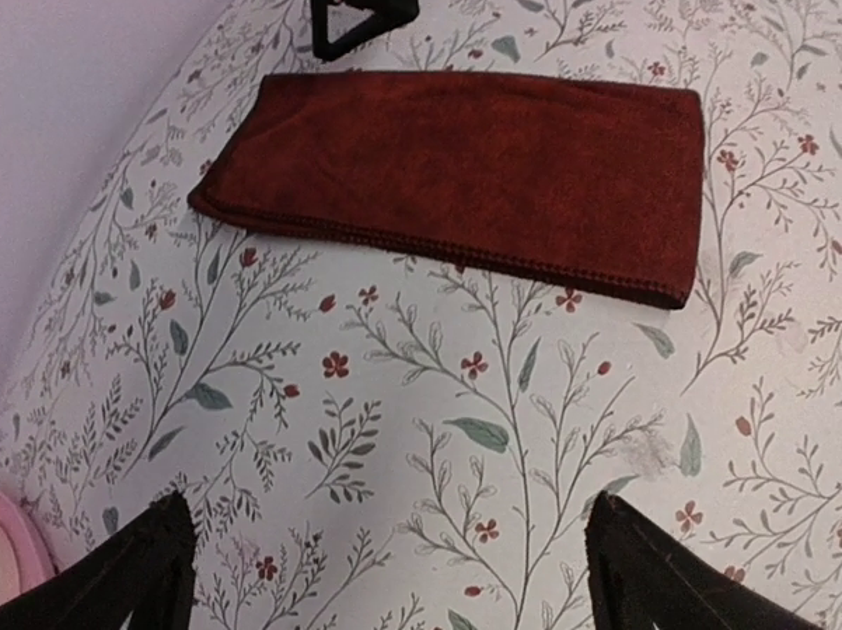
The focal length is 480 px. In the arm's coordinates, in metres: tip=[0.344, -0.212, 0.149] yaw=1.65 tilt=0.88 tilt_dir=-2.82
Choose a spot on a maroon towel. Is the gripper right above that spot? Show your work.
Maroon towel: pixel (554, 181)
Where the gripper would land: (475, 497)
Error right in the image ≈ 0.060 m
Error up in the image ≈ 0.170 m
Image right, in the arm's axes = (cos(yaw), sin(yaw)) = (cos(1.65), sin(1.65)) = (-0.079, 0.997)
Image up, in the arm's axes = (-sin(yaw), cos(yaw)) = (-0.997, -0.079)
Move = error right * image right + error up * image up = 0.060 * (-0.079, 0.997) + 0.170 * (-0.997, -0.079) = (-0.174, 0.046) m
Target = tip + move = (0.344, -0.212) + (-0.174, 0.046) = (0.170, -0.166) m
Length of the move = sqrt((-0.174)^2 + 0.046^2) = 0.180 m
Lined up (within 0.02 m)? 0.180 >= 0.02, so no
